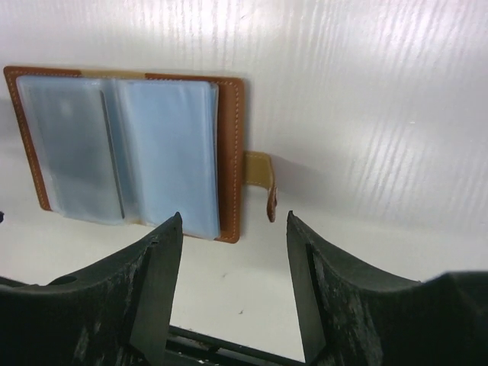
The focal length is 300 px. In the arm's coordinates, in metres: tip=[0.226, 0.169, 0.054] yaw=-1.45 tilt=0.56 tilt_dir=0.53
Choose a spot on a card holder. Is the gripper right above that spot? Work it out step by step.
Card holder: pixel (107, 98)
Going straight down, the gripper lands at: (252, 193)
Offset right in the picture ~ -0.083 m
Offset up in the picture ~ 0.057 m
Picture right, in the arm's axes = (cos(yaw), sin(yaw)) = (cos(-1.45), sin(-1.45)) = (0.121, -0.993)
Picture up, in the arm's axes = (-sin(yaw), cos(yaw)) = (0.993, 0.121)
Move = offset right * picture right + offset up * picture up = -0.083 * (0.121, -0.993) + 0.057 * (0.993, 0.121) = (0.047, 0.089) m
New position = tip + move = (0.226, 0.169) + (0.047, 0.089) = (0.273, 0.258) m
Length of the move = sqrt(0.047**2 + 0.089**2) = 0.101 m
Lined up (within 0.02 m)? 0.101 >= 0.02, so no
